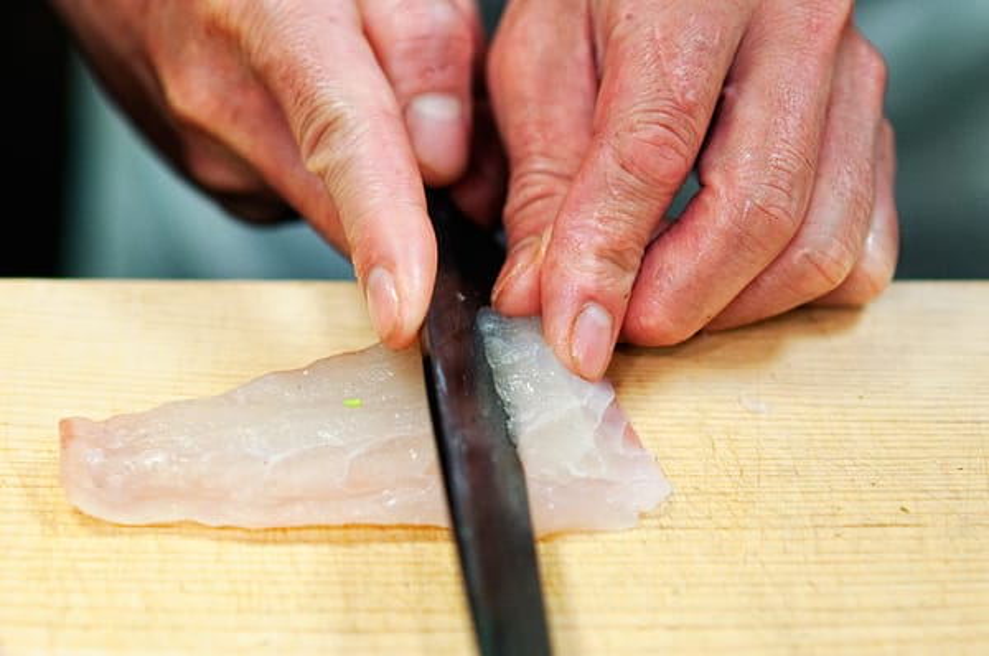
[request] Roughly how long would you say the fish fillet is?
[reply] 13.5 cm, roughly.
